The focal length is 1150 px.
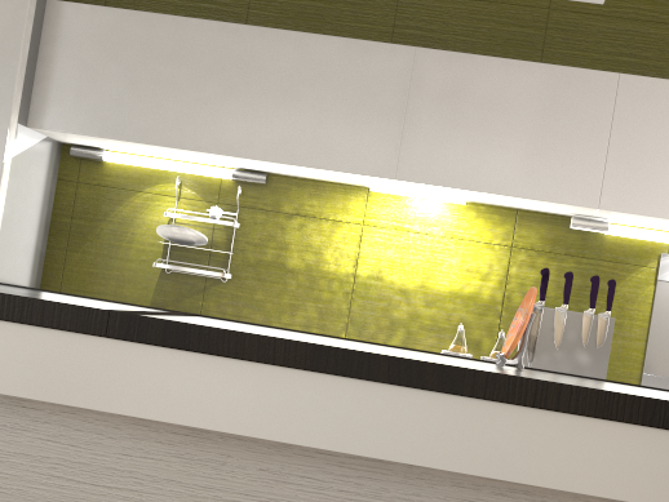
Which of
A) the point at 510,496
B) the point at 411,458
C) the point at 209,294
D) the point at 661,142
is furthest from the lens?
the point at 209,294

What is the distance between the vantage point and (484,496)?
231cm

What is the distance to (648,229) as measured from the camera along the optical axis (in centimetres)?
388

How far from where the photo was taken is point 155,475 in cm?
240

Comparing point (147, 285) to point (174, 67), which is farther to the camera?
point (147, 285)

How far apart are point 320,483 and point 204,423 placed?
1.03ft

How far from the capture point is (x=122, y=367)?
2.21 meters

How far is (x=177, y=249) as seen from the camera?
408 centimetres

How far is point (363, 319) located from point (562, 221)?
761mm

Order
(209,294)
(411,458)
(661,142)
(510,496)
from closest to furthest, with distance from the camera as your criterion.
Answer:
(411,458) < (510,496) < (661,142) < (209,294)

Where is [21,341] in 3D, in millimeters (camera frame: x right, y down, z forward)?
(-611, 177, 2237)

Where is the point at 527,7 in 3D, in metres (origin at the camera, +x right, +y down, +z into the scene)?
(0.67, -0.84, 3.98)

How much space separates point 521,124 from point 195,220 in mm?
1170

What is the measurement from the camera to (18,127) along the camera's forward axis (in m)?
3.76

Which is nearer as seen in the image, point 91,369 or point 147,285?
point 91,369

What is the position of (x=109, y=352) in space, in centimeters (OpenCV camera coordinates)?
(-44, 20, 221)

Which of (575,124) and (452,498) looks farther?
(575,124)

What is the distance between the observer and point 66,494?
7.93 feet

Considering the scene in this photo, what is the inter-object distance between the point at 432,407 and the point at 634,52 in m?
2.20

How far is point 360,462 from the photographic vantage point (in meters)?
2.34

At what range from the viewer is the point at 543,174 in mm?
3603

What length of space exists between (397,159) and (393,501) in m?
1.56

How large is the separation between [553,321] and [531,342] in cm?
10
